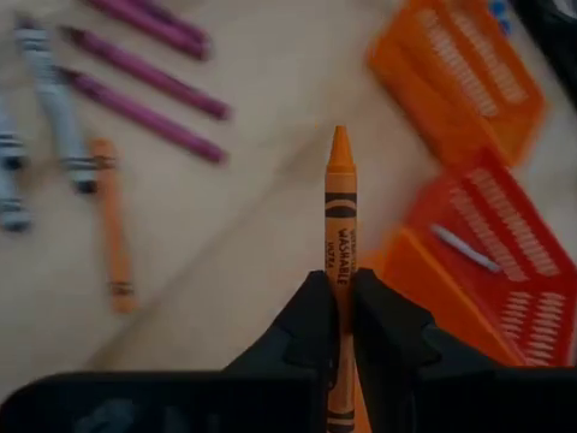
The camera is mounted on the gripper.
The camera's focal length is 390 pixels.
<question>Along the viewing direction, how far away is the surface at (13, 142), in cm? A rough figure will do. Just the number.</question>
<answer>18</answer>
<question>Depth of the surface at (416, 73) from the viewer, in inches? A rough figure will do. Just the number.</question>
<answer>12</answer>
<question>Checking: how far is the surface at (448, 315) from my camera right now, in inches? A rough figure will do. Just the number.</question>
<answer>9</answer>
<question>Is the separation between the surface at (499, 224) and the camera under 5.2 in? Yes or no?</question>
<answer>No.</answer>
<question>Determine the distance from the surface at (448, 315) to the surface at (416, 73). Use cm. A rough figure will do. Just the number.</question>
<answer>18</answer>
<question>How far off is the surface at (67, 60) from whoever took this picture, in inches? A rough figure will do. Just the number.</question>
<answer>8</answer>
